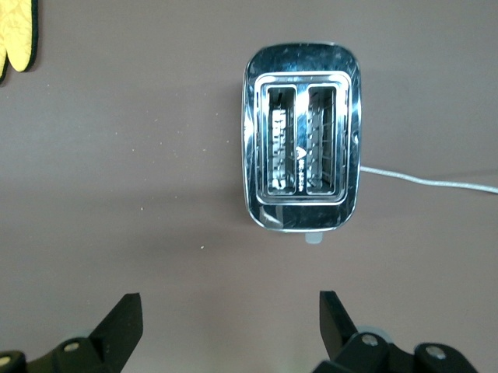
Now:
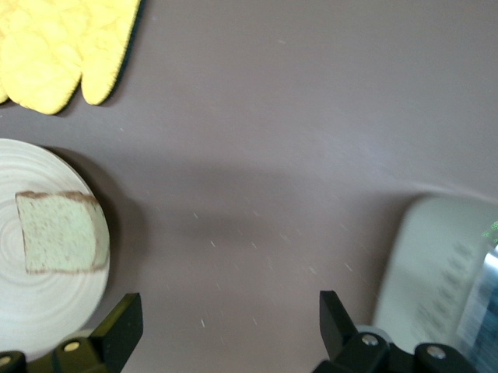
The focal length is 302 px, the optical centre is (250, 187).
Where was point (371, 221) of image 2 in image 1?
[231, 104]
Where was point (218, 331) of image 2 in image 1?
[152, 210]
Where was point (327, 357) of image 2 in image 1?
on the gripper
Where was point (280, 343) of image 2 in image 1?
[195, 206]
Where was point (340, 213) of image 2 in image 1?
[210, 104]
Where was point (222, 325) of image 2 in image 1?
[154, 205]
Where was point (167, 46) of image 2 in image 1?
[62, 16]
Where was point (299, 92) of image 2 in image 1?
[160, 27]
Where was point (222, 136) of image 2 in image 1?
[117, 71]
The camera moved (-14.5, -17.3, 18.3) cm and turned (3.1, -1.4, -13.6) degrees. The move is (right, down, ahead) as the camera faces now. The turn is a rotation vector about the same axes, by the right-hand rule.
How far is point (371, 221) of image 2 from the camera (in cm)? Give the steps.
Same point in image 1: (231, 104)
Lens distortion: small
With the camera's turn undone = (231, 104) rotated by (-3.1, 1.4, 13.6) degrees = (256, 120)
Disparity in x = 256 - 371 = -115 px
Pixels from centre = 256 - 250 = 6 px
Depth = (focal length * move right - pixels from centre * move ahead) / disparity = (302 * (-14.5) - 6 * 18.3) / (-115) = (-4379 - 109.8) / (-115) = -4488.8 / (-115) = 39.0 cm
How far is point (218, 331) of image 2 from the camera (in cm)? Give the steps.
Same point in image 1: (152, 210)
Lens distortion: small
With the camera's turn undone = (152, 210) rotated by (-3.1, 1.4, 13.6) degrees = (155, 203)
Disparity in y = 203 - 331 = -128 px
Pixels from centre = 203 - 187 = 16 px
Depth = (focal length * move down - pixels from centre * move ahead) / disparity = (302 * (-17.3) - 16 * 18.3) / (-128) = (-5224.6 - 292.8) / (-128) = -5517.4 / (-128) = 43.1 cm
